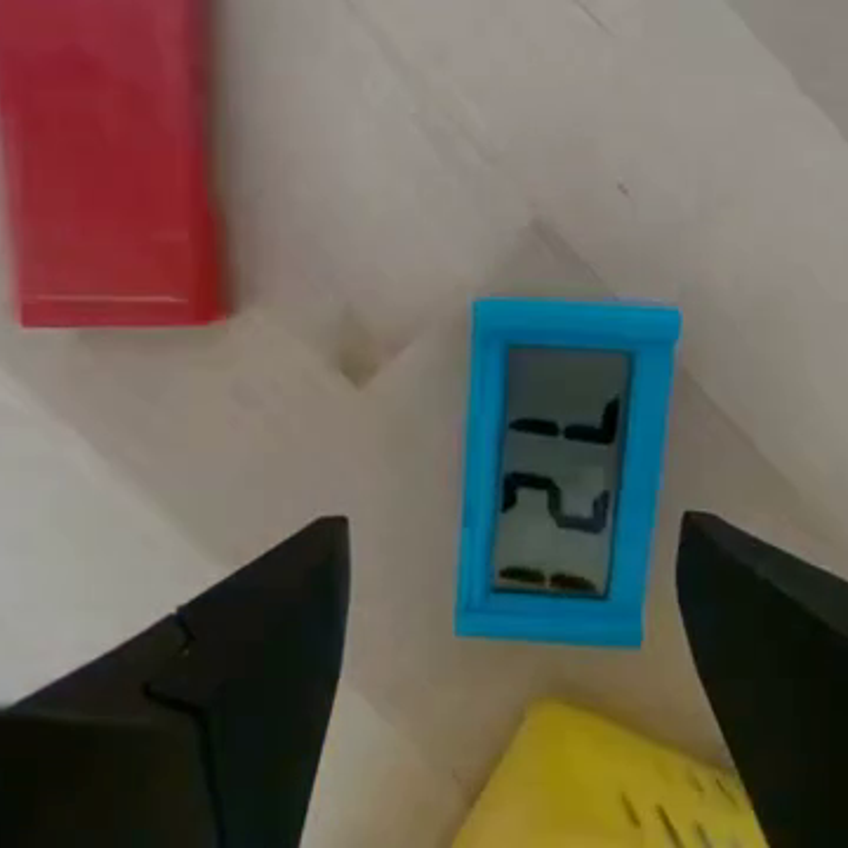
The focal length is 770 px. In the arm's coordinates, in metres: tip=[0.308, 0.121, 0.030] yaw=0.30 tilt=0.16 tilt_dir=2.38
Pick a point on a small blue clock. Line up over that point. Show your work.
Small blue clock: at (564, 467)
Going straight down, the gripper lands at: (520, 484)
Error right in the picture ≈ 0.007 m
Error up in the picture ≈ 0.003 m
Picture right, in the arm's axes = (cos(yaw), sin(yaw)) = (cos(0.30), sin(0.30)) = (0.955, 0.296)
Picture up, in the arm's axes = (-sin(yaw), cos(yaw)) = (-0.296, 0.955)
Move = error right × picture right + error up × picture up = 0.007 × (0.955, 0.296) + 0.003 × (-0.296, 0.955) = (0.006, 0.005) m
Target = tip + move = (0.308, 0.121) + (0.006, 0.005) = (0.314, 0.126) m
Distance to move = √(0.006² + 0.005²) = 0.008 m
Lined up before moving (within 0.02 m)? 0.008 < 0.02, so yes
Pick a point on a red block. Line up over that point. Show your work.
Red block: at (102, 161)
Going straight down, the gripper lands at: (520, 484)
Error right in the picture ≈ -0.070 m
Error up in the picture ≈ 0.056 m
Picture right, in the arm's axes = (cos(yaw), sin(yaw)) = (cos(0.30), sin(0.30)) = (0.955, 0.296)
Picture up, in the arm's axes = (-sin(yaw), cos(yaw)) = (-0.296, 0.955)
Move = error right × picture right + error up × picture up = -0.070 × (0.955, 0.296) + 0.056 × (-0.296, 0.955) = (-0.083, 0.033) m
Target = tip + move = (0.308, 0.121) + (-0.083, 0.033) = (0.225, 0.154) m
Distance to move = √((-0.083)² + 0.033²) = 0.089 m
Lined up before moving (within 0.02 m)? 0.089 ≥ 0.02, so no
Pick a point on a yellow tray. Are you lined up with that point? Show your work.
Yellow tray: at (632, 790)
Going straight down, the gripper lands at: (520, 484)
Error right in the picture ≈ 0.019 m
Error up in the picture ≈ -0.047 m
Picture right, in the arm's axes = (cos(yaw), sin(yaw)) = (cos(0.30), sin(0.30)) = (0.955, 0.296)
Picture up, in the arm's axes = (-sin(yaw), cos(yaw)) = (-0.296, 0.955)
Move = error right × picture right + error up × picture up = 0.019 × (0.955, 0.296) + (-0.047) × (-0.296, 0.955) = (0.032, -0.039) m
Target = tip + move = (0.308, 0.121) + (0.032, -0.039) = (0.340, 0.082) m
Distance to move = √(0.032² + (-0.039)²) = 0.050 m
Lined up (within 0.02 m)? 0.050 ≥ 0.02, so no
